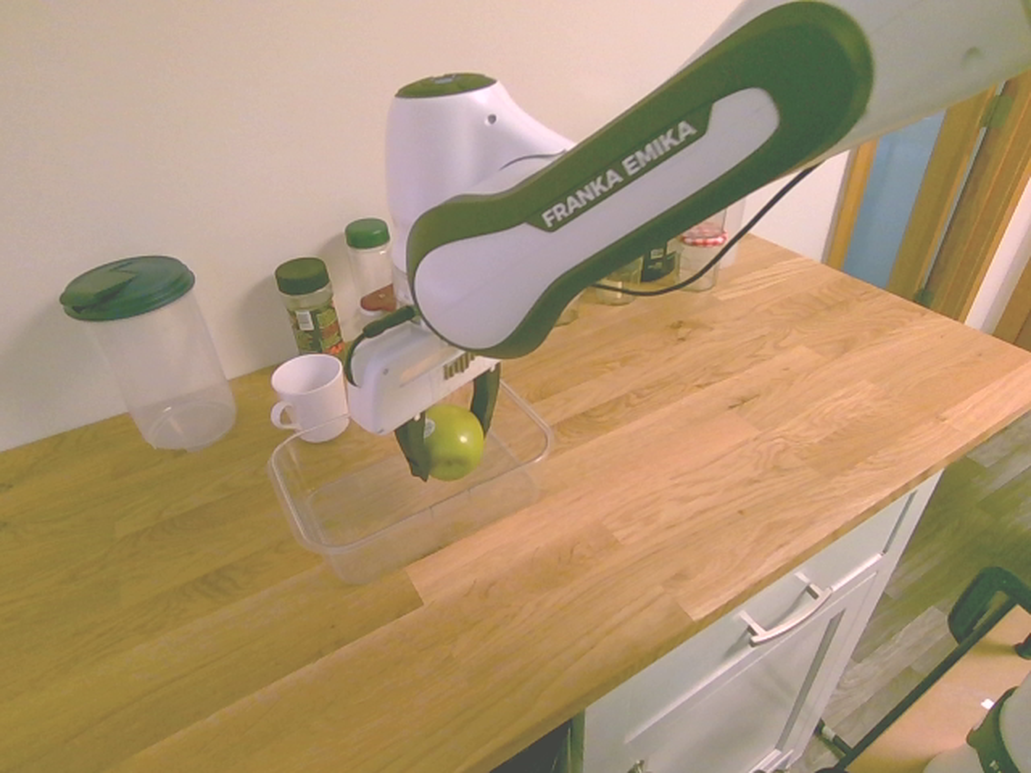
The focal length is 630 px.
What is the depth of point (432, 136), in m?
0.408
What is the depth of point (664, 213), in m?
0.296
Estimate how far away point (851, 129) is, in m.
0.271
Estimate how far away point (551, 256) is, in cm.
32.6
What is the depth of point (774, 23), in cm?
25.5
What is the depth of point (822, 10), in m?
0.251
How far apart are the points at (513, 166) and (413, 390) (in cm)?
19.8
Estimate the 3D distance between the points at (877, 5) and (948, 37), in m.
0.032
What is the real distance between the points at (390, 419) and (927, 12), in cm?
41.3
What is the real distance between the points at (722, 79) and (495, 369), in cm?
38.2
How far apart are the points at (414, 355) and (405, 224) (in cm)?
10.3
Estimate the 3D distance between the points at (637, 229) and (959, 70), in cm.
14.3
